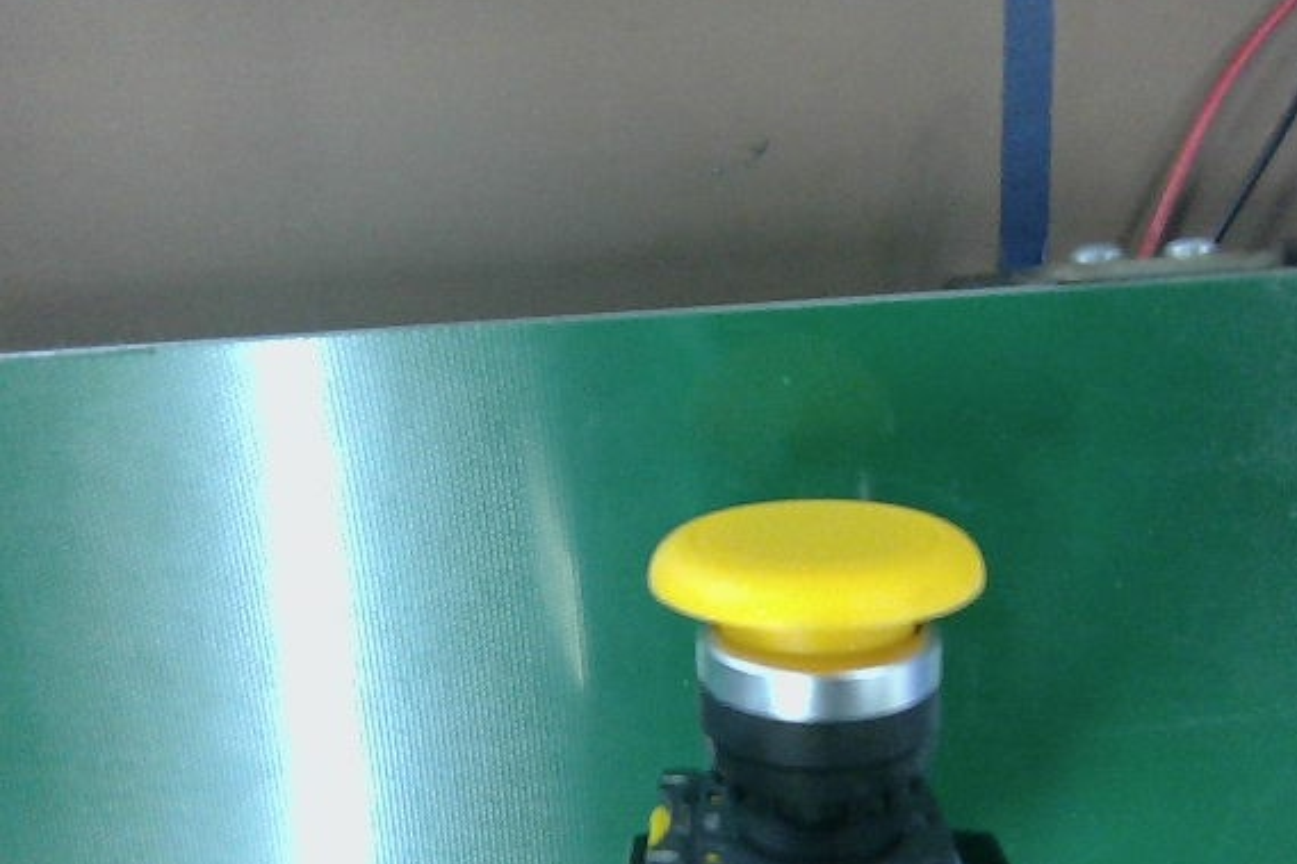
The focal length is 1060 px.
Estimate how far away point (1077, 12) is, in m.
0.215
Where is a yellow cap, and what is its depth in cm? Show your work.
Pixel: (812, 584)
Endpoints: (650, 584), (983, 584)
Span in pixels = 983 − 650 = 333 px
Real span ≈ 4.3 cm
Depth = focal length × real span / span in pixels = 1060 × 4.3 / 333 = 13.7 cm
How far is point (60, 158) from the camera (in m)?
0.223
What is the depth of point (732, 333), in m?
0.159
